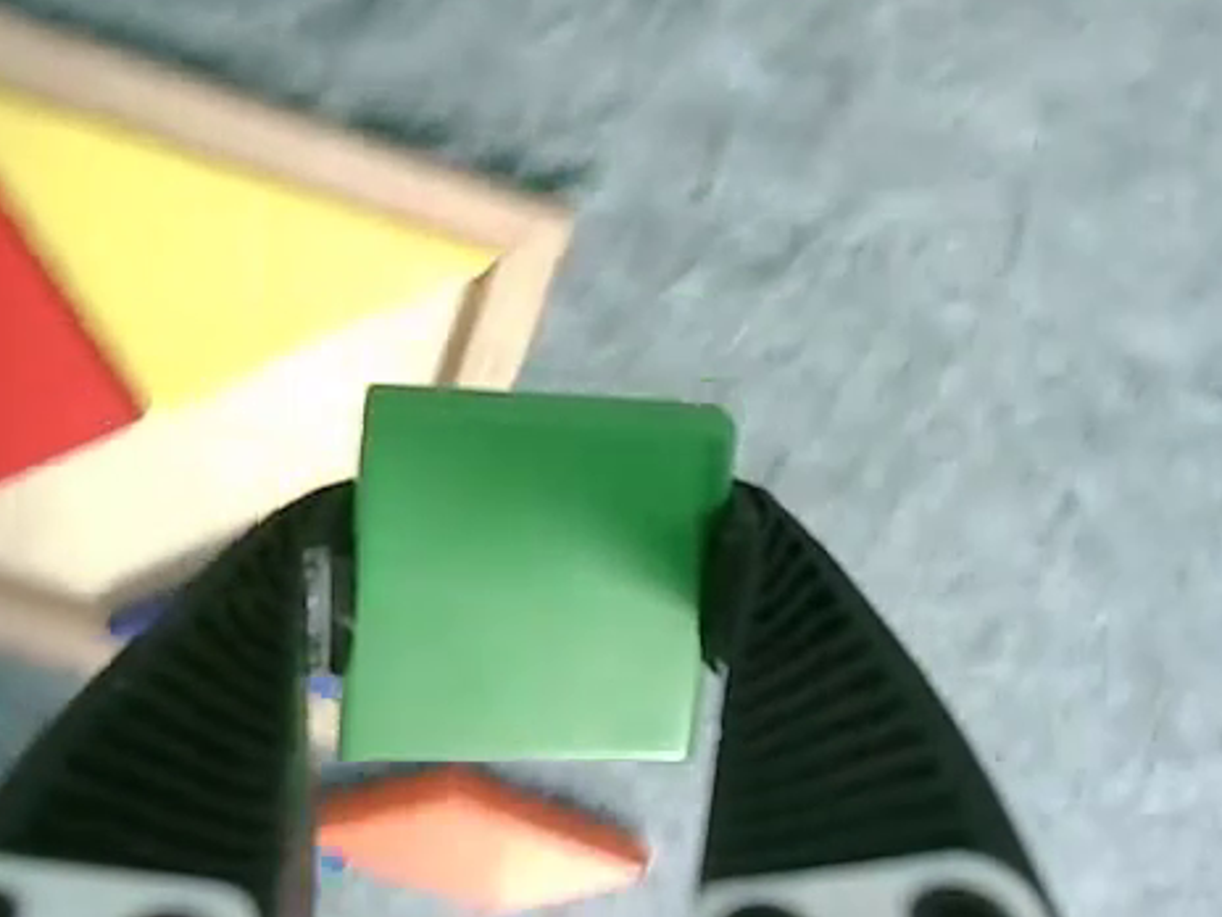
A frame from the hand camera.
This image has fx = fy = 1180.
Q1. If the robot finishes with the yellow triangle at pixel (201,270) and moves on to the green square at pixel (528,523), is its sideways motion in the image to the right or left?
A1. right

Q2. With depth measured from the camera, does `depth(the green square at pixel (528,523)) < depth(the yellow triangle at pixel (201,270))` hold?
A2. yes

Q3. Suppose a light puff of air blows the yellow triangle at pixel (201,270) slightly toward the camera's right. Do the yellow triangle at pixel (201,270) and the green square at pixel (528,523) end up closer together or further apart?
A3. closer together

Q4. First claim: the yellow triangle at pixel (201,270) is not nearer the camera than the green square at pixel (528,523). Second claim: the green square at pixel (528,523) is not nearer the camera than the yellow triangle at pixel (201,270). Which is accurate, the second claim or the first claim?
A4. the first claim

